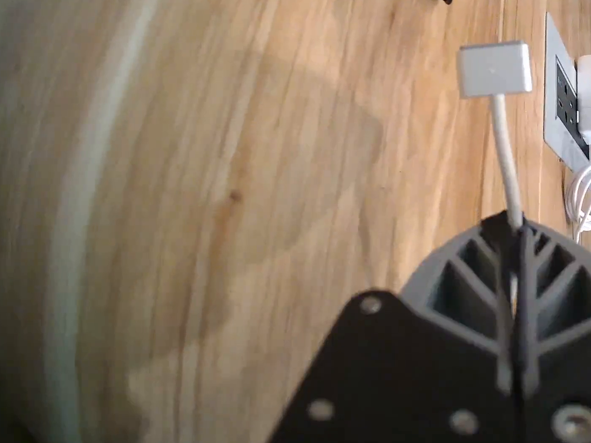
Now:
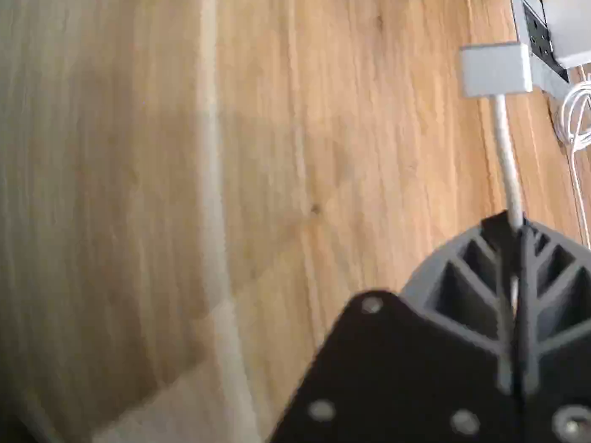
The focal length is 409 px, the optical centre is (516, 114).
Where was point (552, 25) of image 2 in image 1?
[582, 96]
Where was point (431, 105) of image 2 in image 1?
[428, 128]
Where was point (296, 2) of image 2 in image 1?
out of view
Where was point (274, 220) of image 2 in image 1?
[172, 190]
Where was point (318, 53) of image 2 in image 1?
[303, 20]
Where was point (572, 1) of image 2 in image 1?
out of view
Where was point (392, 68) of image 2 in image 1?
[391, 71]
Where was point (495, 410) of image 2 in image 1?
on the gripper
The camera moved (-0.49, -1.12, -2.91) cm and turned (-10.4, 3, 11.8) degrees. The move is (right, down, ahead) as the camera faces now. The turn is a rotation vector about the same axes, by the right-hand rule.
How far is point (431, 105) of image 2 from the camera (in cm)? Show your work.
Match in image 1: (428, 128)
Lens distortion: small
Corrected for the turn = (428, 128) rotated by (10.4, -3, -11.8) degrees = (402, 74)
Parallax in y = 74 − 105 = -31 px
Pixels from centre = 74 − 114 = -40 px
Depth = (focal length × move down − pixels from centre × move ahead) ÷ parallax = (409 × (-1.12) − (-40) × (-2.91)) ÷ (-31) = (-458.08 − 116.4) ÷ (-31) = -574.48 ÷ (-31) = 18.5 cm
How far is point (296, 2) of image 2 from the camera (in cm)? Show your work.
Match in image 1: out of view, so can't triangulate
Depth ≈ 11.9 cm
